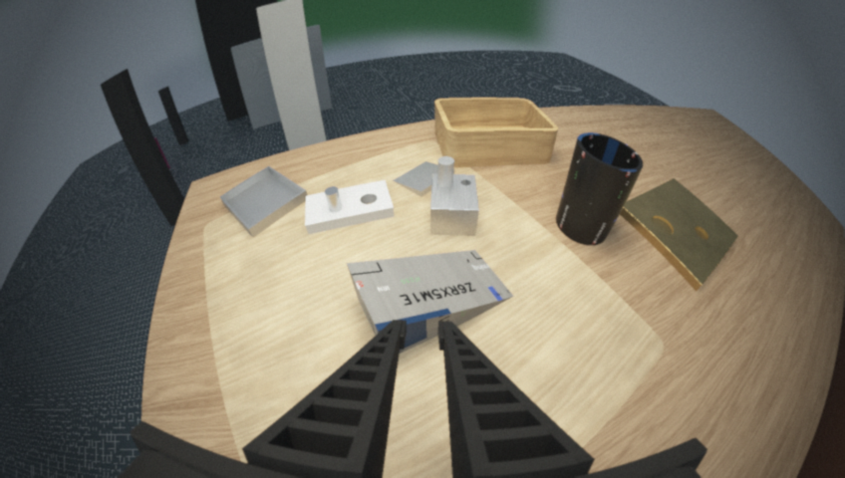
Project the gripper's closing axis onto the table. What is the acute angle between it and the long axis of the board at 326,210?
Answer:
~17°
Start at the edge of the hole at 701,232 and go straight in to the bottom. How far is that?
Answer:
~0.6 cm
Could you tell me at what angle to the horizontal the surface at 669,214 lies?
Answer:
~1°
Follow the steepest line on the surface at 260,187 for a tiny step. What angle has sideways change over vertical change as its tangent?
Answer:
~90°
